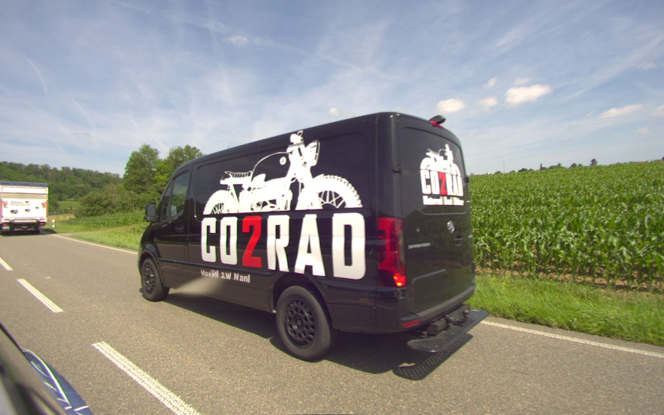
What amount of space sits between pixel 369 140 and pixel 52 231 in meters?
34.8

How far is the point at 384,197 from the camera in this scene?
2867mm

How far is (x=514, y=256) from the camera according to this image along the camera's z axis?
216 cm

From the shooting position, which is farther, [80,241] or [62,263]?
[80,241]

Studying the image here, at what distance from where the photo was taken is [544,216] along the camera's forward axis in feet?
6.93

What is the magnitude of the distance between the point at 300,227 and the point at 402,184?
3.73 feet

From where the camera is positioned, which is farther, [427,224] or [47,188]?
[47,188]

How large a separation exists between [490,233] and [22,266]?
1270 cm

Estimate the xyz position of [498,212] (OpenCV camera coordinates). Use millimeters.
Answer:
(1133, 39, 2276)

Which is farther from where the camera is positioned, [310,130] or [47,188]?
[47,188]

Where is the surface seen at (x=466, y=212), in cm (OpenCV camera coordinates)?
(98, 4, 242)

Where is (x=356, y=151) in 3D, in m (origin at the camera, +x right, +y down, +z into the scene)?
(0.26, -0.47, 3.07)

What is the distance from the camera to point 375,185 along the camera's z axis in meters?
2.94

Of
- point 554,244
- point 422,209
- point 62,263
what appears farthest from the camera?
point 62,263

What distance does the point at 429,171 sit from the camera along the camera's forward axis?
2.64m

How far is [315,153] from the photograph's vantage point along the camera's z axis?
337 centimetres

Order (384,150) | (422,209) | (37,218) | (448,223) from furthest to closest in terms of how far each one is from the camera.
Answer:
1. (37,218)
2. (384,150)
3. (422,209)
4. (448,223)

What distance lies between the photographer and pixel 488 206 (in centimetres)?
232

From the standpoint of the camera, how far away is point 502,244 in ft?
7.22

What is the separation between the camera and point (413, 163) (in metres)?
2.71

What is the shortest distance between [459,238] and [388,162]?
84 cm

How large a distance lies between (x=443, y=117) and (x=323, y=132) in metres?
1.18

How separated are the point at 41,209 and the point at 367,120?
92.0 feet
